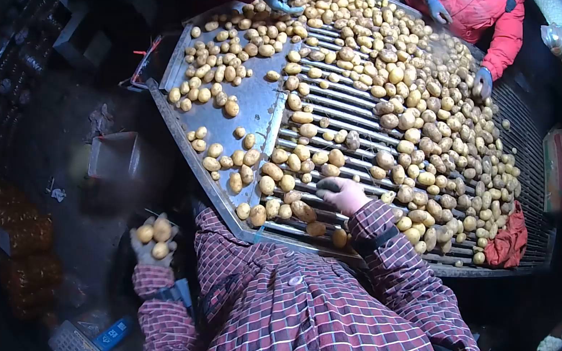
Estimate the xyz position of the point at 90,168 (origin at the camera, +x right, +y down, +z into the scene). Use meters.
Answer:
(-0.825, -0.026, 0.699)

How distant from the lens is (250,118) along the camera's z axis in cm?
59.9

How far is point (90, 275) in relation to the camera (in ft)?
3.738

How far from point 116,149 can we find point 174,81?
441 millimetres

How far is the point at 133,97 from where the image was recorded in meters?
1.315

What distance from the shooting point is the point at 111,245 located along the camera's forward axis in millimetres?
1227

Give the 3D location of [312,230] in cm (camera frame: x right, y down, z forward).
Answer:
(7.8, 13.7, 53.3)

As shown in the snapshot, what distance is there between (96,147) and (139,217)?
44.8cm

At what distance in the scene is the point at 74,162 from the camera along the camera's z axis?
3.776 feet

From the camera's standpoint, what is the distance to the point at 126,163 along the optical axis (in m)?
0.782

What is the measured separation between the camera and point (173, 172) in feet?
3.825

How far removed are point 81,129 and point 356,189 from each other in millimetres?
1943

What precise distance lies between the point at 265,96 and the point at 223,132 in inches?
6.29

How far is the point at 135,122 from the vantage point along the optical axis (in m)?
1.294

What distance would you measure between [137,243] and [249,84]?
0.530m

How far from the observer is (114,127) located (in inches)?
49.86

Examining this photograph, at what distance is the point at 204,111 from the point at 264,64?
0.777 feet

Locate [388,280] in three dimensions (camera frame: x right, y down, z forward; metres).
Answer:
(0.193, 0.188, 0.329)
